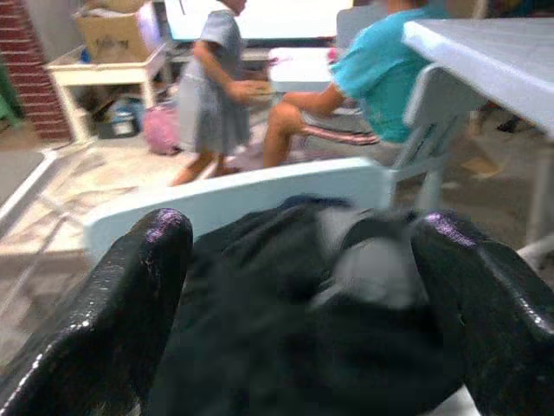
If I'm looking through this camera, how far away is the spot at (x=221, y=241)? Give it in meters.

0.326m

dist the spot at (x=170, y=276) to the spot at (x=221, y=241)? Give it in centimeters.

24.5cm

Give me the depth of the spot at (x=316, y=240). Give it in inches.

10.8in

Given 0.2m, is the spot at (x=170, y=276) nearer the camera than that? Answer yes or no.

yes

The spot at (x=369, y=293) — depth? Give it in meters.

0.227m

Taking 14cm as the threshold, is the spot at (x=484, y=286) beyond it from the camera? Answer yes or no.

no

